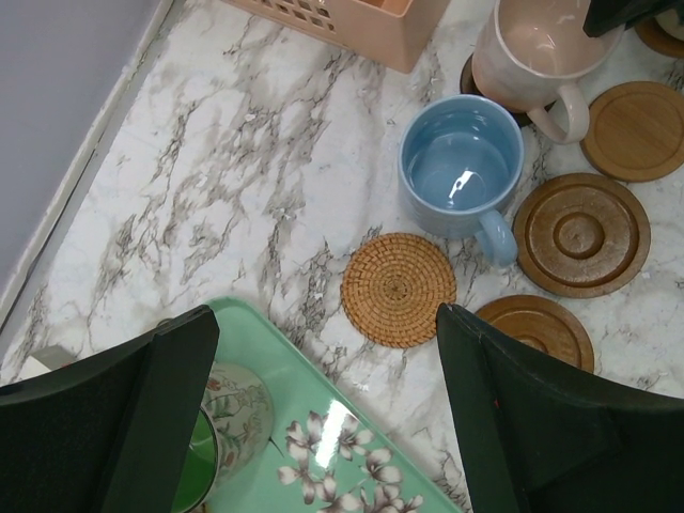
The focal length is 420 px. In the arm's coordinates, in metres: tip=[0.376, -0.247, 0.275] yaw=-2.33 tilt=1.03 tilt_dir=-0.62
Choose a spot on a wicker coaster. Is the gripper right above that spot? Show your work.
Wicker coaster: pixel (398, 282)
Where the gripper would land: (397, 319)
Offset right in the image ≈ 0.002 m
Offset up in the image ≈ 0.033 m
Image right, in the arm's axes = (cos(yaw), sin(yaw)) = (cos(-2.33), sin(-2.33)) = (-0.688, -0.725)
Image up, in the arm's axes = (-sin(yaw), cos(yaw)) = (0.725, -0.688)
Move = offset right × image right + offset up × image up = 0.002 × (-0.688, -0.725) + 0.033 × (0.725, -0.688) = (0.023, -0.024) m
Goal = tip + move = (0.376, -0.247) + (0.023, -0.024) = (0.399, -0.271) m
Length of the move = √(0.023² + (-0.024)²) = 0.033 m
Lined up (within 0.02 m)? 0.033 ≥ 0.02, so no
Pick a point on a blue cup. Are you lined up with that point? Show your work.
Blue cup: pixel (462, 150)
Where the gripper would land: (397, 319)
Offset right in the image ≈ 0.065 m
Offset up in the image ≈ 0.148 m
Image right, in the arm's axes = (cos(yaw), sin(yaw)) = (cos(-2.33), sin(-2.33)) = (-0.688, -0.725)
Image up, in the arm's axes = (-sin(yaw), cos(yaw)) = (0.725, -0.688)
Move = offset right × image right + offset up × image up = 0.065 × (-0.688, -0.725) + 0.148 × (0.725, -0.688) = (0.063, -0.149) m
Goal = tip + move = (0.376, -0.247) + (0.063, -0.149) = (0.439, -0.396) m
Length of the move = √(0.063² + (-0.149)²) = 0.162 m
Lined up (within 0.02 m)? 0.162 ≥ 0.02, so no
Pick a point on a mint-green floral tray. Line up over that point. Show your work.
Mint-green floral tray: pixel (328, 462)
Where the gripper would land: (397, 319)
Offset right in the image ≈ -0.069 m
Offset up in the image ≈ -0.133 m
Image right, in the arm's axes = (cos(yaw), sin(yaw)) = (cos(-2.33), sin(-2.33)) = (-0.688, -0.725)
Image up, in the arm's axes = (-sin(yaw), cos(yaw)) = (0.725, -0.688)
Move = offset right × image right + offset up × image up = -0.069 × (-0.688, -0.725) + (-0.133) × (0.725, -0.688) = (-0.049, 0.142) m
Goal = tip + move = (0.376, -0.247) + (-0.049, 0.142) = (0.327, -0.105) m
Length of the move = √((-0.049)² + 0.142²) = 0.150 m
Lined up before moving (within 0.02 m)? 0.150 ≥ 0.02, so no
